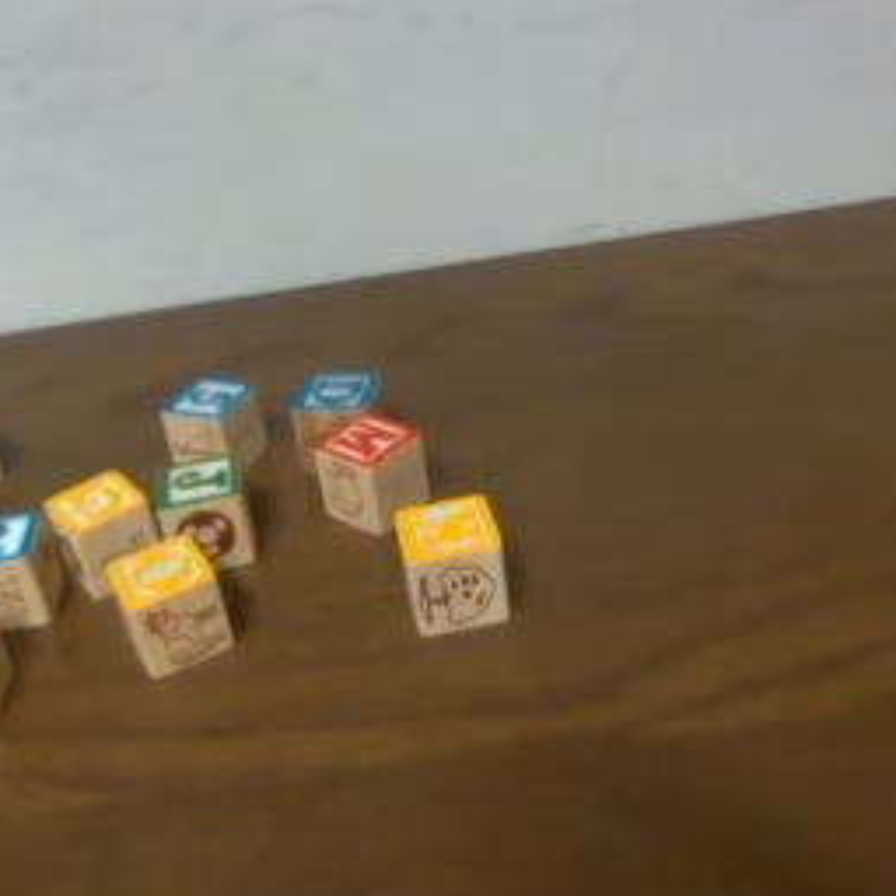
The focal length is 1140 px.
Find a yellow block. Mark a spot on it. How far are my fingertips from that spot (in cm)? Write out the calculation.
Where the fingertips would meet: at (347, 867), depth ≈ 9.5 cm
Yellow block: at (449, 530), depth ≈ 35.7 cm
Forward = object depth − fingertip depth = 35.7 − 9.5 = 26.2 cm
Right of the fingertips ≈ 3.2 cm
Down from the fingertips ≈ -1.0 cm
Straight-line distance = √(forward² + right² + down²) = √(26.2² + 3.2² + (-1.0)²) = 26.4 cm
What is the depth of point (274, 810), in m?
0.312
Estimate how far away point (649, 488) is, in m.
0.412
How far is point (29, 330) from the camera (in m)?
0.637
